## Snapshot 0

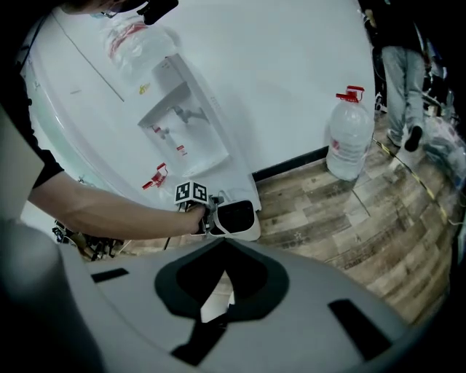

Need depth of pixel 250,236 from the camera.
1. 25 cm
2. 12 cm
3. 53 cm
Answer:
3.
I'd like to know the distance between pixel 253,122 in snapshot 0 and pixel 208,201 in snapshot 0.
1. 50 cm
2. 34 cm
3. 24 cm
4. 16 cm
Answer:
1.
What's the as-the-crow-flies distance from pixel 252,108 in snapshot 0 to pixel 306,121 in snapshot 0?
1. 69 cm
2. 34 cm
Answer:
2.
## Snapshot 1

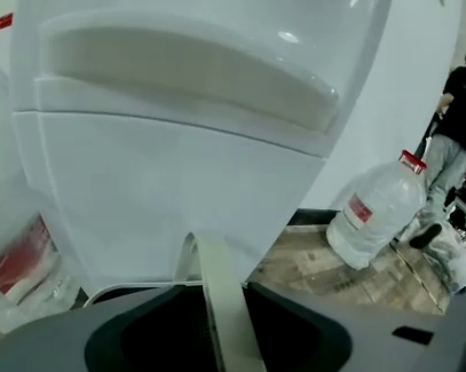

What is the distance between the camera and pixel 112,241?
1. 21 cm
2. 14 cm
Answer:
2.
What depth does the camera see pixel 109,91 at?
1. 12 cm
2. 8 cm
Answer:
2.
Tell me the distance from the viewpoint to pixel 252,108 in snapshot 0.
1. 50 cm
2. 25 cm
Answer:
1.
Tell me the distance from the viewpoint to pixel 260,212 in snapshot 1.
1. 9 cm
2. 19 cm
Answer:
2.
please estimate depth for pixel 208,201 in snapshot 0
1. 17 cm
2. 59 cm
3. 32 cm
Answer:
3.
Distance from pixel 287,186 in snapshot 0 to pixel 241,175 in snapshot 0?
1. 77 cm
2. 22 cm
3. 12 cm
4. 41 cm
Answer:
4.
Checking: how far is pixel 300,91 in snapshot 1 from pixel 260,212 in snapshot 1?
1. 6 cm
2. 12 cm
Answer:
2.
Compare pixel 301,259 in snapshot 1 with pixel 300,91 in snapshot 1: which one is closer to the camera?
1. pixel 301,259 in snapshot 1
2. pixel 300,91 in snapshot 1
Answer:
2.
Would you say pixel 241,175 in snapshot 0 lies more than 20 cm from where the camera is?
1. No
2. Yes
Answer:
2.
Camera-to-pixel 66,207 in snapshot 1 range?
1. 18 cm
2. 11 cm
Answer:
2.
